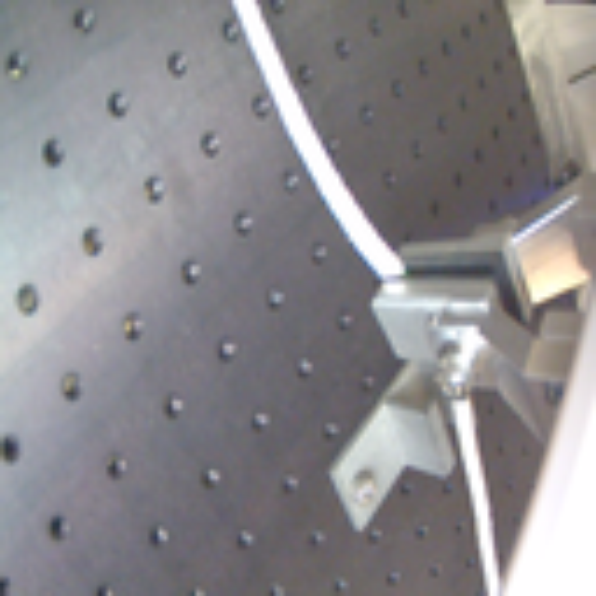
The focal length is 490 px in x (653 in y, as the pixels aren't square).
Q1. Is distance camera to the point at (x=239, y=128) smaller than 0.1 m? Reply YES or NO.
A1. NO.

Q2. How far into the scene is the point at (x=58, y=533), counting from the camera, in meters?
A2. Around 0.142 m.

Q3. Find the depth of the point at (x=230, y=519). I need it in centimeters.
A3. Around 17.5 cm.

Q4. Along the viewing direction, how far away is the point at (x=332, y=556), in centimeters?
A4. Around 20.4 cm.

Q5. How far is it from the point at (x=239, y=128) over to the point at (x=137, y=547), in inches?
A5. Around 4.7 in.

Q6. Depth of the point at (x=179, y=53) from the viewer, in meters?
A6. Around 0.163 m.

